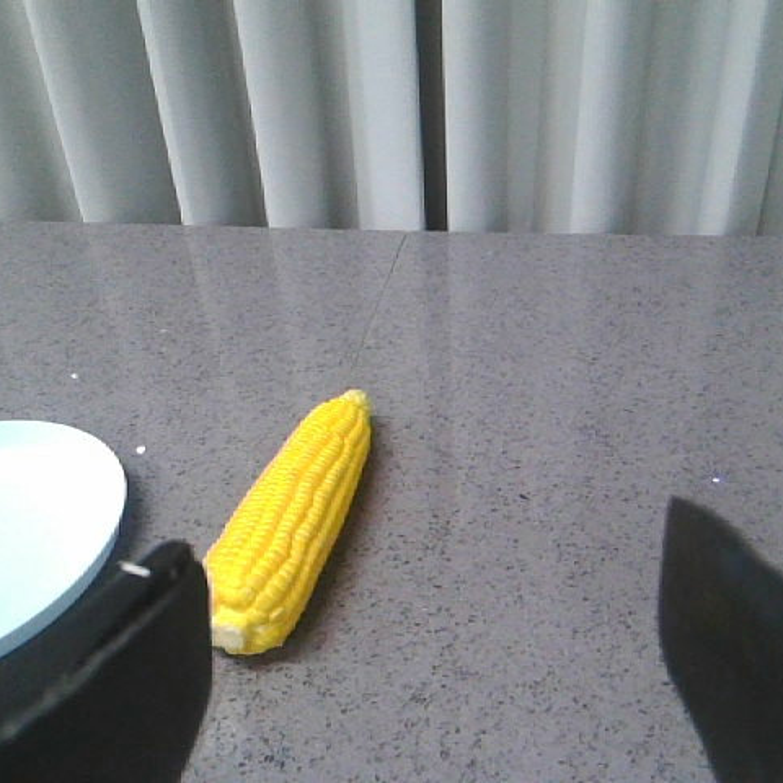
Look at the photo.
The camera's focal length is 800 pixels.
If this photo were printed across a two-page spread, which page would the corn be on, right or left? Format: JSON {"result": "left"}
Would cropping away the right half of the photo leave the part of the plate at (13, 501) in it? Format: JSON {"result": "yes"}
